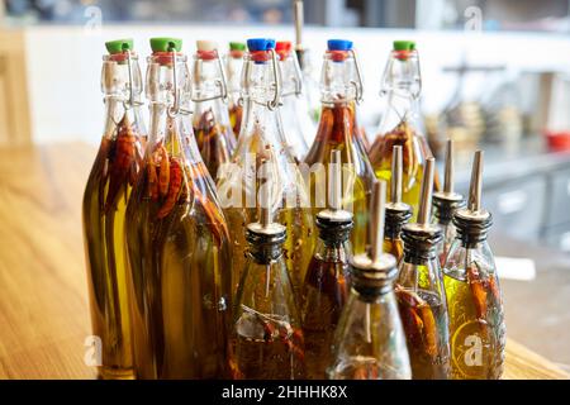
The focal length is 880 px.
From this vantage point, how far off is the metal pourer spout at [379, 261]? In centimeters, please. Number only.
64.5

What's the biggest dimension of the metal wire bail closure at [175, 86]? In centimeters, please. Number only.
6.0

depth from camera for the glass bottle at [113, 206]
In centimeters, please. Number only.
84.8

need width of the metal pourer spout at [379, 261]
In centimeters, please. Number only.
2.9

